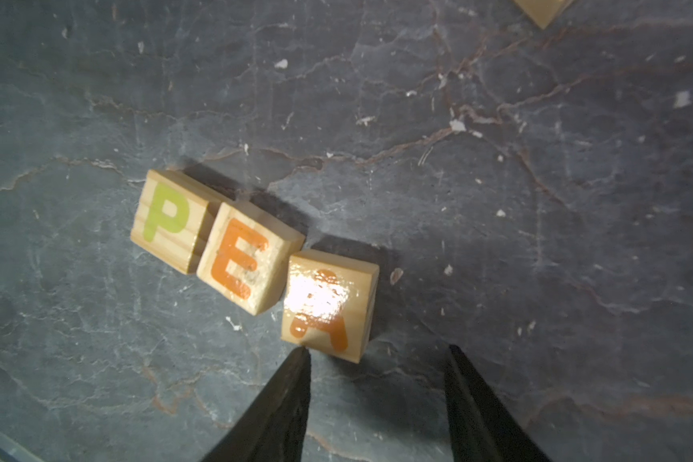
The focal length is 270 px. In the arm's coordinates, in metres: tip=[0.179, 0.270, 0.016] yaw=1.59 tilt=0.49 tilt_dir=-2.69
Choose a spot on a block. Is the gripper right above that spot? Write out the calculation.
Block: at (328, 305)
Where the gripper would land: (384, 355)
Error right in the picture ~ -0.017 m
Error up in the picture ~ 0.022 m
Picture right, in the arm's axes = (cos(yaw), sin(yaw)) = (cos(1.59), sin(1.59)) = (-0.019, 1.000)
Picture up, in the arm's axes = (-sin(yaw), cos(yaw)) = (-1.000, -0.019)
Move = error right * picture right + error up * picture up = -0.017 * (-0.019, 1.000) + 0.022 * (-1.000, -0.019) = (-0.022, -0.017) m
Goal = tip + move = (0.179, 0.270) + (-0.022, -0.017) = (0.157, 0.253) m
Distance to move = sqrt((-0.022)**2 + (-0.017)**2) = 0.028 m
Lined up (within 0.02 m)? 0.028 >= 0.02, so no
